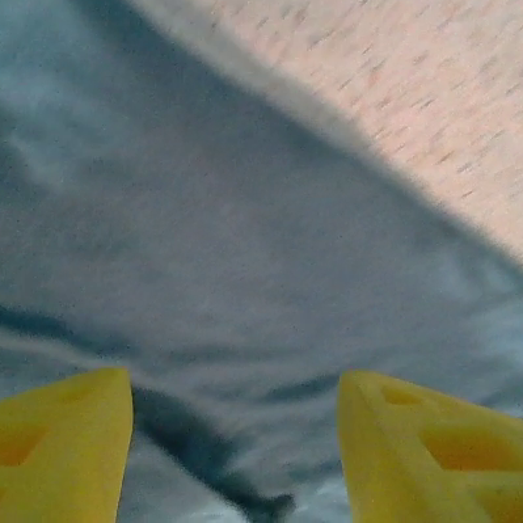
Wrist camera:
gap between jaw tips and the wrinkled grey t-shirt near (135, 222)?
around 8.1 cm
